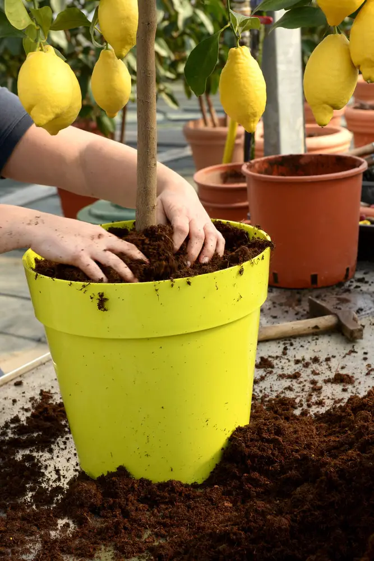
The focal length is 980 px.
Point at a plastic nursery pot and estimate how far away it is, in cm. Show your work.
Position in the image: (153, 366)
Opposite edges: (64, 401), (257, 323)
Apparent span = sqrt((257 - 64)^2 + (401 - 323)^2) = 208 px
Physical span: about 27.5 cm
Distance = focal length * physical span / apparent span = 980 * 27.5 / 208 = 129.6 cm
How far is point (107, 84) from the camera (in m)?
1.178
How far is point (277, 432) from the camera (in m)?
1.405
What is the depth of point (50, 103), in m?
1.084
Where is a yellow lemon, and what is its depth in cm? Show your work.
Position in the image: (329, 78)
Opposite edges: (322, 126), (337, 34)
Apparent span = sqrt((337 - 322)^2 + (126 - 34)^2) = 93 px
Physical span: about 10.3 cm
Distance = focal length * physical span / apparent span = 980 * 10.3 / 93 = 108.5 cm
